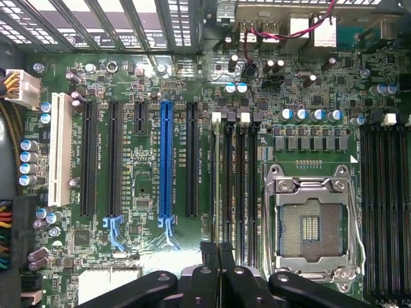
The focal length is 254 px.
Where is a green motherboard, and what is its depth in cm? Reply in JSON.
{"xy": [148, 250], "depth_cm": 20.1}
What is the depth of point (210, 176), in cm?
20.6
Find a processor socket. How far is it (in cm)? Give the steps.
Position in the image: (312, 225)
Opposite edges: (263, 227), (358, 229)
Size in pixels = √((358 − 263)² + (229 − 227)²) = 95 px
Real size ≈ 7.9 cm
Distance from the camera = focal length × real size / size in pixels = 254 × 7.9 / 95 = 21.1 cm
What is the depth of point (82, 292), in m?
0.189
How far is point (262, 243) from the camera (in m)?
0.203
